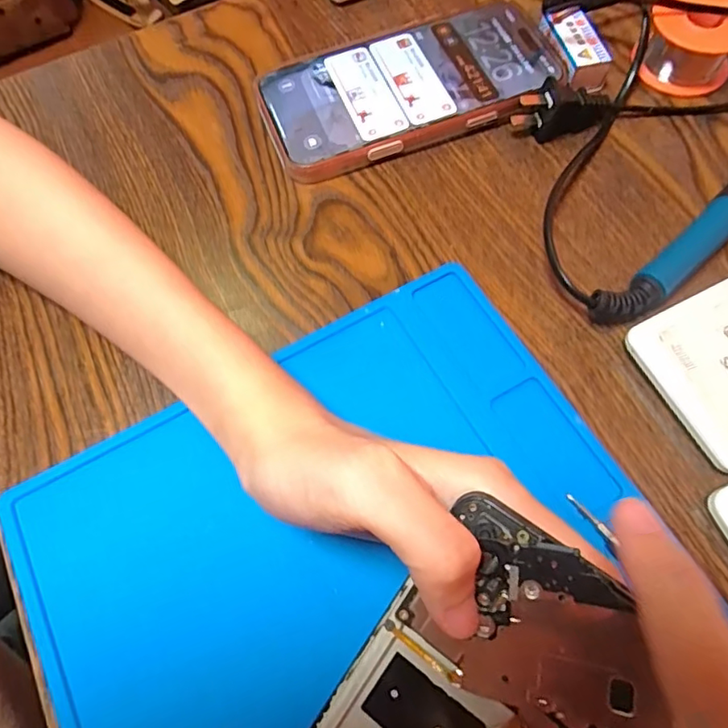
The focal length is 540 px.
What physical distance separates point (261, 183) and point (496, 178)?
0.126 m

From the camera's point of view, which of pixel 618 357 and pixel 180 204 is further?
pixel 180 204

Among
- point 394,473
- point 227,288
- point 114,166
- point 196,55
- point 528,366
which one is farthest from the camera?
point 196,55

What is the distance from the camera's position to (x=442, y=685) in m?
0.155

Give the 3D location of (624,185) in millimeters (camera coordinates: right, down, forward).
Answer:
(137, -94, 287)

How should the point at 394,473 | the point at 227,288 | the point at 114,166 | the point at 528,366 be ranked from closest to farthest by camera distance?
the point at 394,473 < the point at 528,366 < the point at 227,288 < the point at 114,166

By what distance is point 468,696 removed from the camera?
6.02 inches

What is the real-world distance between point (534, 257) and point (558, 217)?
0.028 m

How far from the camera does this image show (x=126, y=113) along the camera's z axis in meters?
0.319

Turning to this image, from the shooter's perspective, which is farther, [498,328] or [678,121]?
[678,121]

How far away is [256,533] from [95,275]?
12.1cm

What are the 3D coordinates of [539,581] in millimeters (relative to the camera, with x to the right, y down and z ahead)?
(46, 57, 142)

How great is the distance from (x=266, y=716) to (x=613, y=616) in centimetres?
13.1

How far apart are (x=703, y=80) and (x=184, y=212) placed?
0.985 feet

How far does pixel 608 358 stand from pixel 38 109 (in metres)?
0.346

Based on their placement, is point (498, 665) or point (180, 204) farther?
point (180, 204)

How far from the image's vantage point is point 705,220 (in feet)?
0.847

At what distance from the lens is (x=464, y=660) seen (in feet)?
0.495

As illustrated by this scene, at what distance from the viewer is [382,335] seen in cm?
25.2

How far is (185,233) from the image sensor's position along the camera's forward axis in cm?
28.3

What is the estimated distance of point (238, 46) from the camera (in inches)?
13.59

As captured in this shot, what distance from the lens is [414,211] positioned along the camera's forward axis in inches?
11.13

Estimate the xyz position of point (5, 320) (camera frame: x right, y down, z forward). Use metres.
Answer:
(-0.175, -0.021, 0.264)
